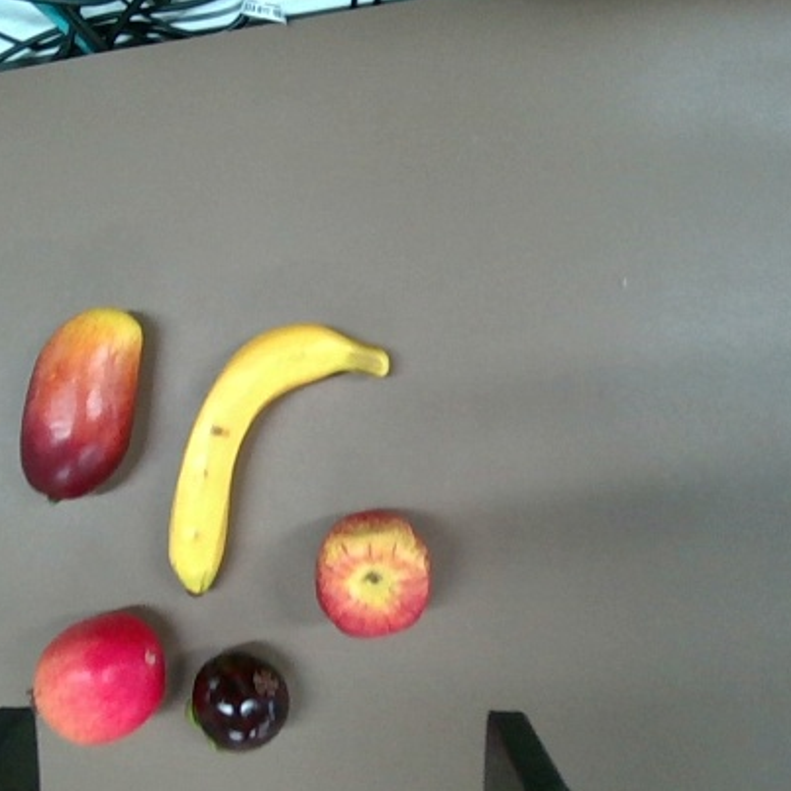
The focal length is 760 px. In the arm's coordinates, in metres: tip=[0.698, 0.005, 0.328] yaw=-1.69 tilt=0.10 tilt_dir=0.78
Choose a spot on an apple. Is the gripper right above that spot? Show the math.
Apple: pixel (373, 560)
Where the gripper would land: (327, 557)
Error right in the image ≈ 0.026 m
Error up in the image ≈ -0.002 m
Image right, in the arm's axes = (cos(yaw), sin(yaw)) = (cos(-1.69), sin(-1.69)) = (-0.119, -0.993)
Image up, in the arm's axes = (-sin(yaw), cos(yaw)) = (0.993, -0.119)
Move = error right · image right + error up · image up = 0.026 · (-0.119, -0.993) + (-0.002) · (0.993, -0.119) = (-0.005, -0.026) m
New position = tip + move = (0.698, 0.005) + (-0.005, -0.026) = (0.693, -0.021) m
Length of the move = √((-0.005)² + (-0.026)²) = 0.026 m
Lined up (within 0.02 m)? 0.026 ≥ 0.02, so no
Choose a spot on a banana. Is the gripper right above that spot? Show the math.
Banana: pixel (283, 360)
Where the gripper would land: (327, 557)
Error right in the image ≈ -0.025 m
Error up in the image ≈ 0.115 m
Image right, in the arm's axes = (cos(yaw), sin(yaw)) = (cos(-1.69), sin(-1.69)) = (-0.119, -0.993)
Image up, in the arm's axes = (-sin(yaw), cos(yaw)) = (0.993, -0.119)
Move = error right · image right + error up · image up = -0.025 · (-0.119, -0.993) + 0.115 · (0.993, -0.119) = (0.117, 0.011) m
New position = tip + move = (0.698, 0.005) + (0.117, 0.011) = (0.815, 0.016) m
Length of the move = √(0.117² + 0.011²) = 0.118 m
Lined up (within 0.02 m)? 0.118 ≥ 0.02, so no
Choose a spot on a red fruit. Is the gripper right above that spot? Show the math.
Red fruit: pixel (99, 684)
Where the gripper would land: (327, 557)
Error right in the image ≈ -0.134 m
Error up in the image ≈ -0.072 m
Image right, in the arm's axes = (cos(yaw), sin(yaw)) = (cos(-1.69), sin(-1.69)) = (-0.119, -0.993)
Image up, in the arm's axes = (-sin(yaw), cos(yaw)) = (0.993, -0.119)
Move = error right · image right + error up · image up = -0.134 · (-0.119, -0.993) + (-0.072) · (0.993, -0.119) = (-0.056, 0.142) m
New position = tip + move = (0.698, 0.005) + (-0.056, 0.142) = (0.642, 0.147) m
Length of the move = √((-0.056)² + 0.142²) = 0.153 m
Lined up (within 0.02 m)? 0.153 ≥ 0.02, so no
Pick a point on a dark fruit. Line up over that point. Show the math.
Dark fruit: pixel (238, 703)
Where the gripper would land: (327, 557)
Error right in the image ≈ -0.055 m
Error up in the image ≈ -0.089 m
Image right, in the arm's axes = (cos(yaw), sin(yaw)) = (cos(-1.69), sin(-1.69)) = (-0.119, -0.993)
Image up, in the arm's axes = (-sin(yaw), cos(yaw)) = (0.993, -0.119)
Move = error right · image right + error up · image up = -0.055 · (-0.119, -0.993) + (-0.089) · (0.993, -0.119) = (-0.082, 0.065) m
New position = tip + move = (0.698, 0.005) + (-0.082, 0.065) = (0.616, 0.070) m
Length of the move = √((-0.082)² + 0.065²) = 0.105 m
Lined up to begin with (within 0.02 m)? 0.105 ≥ 0.02, so no
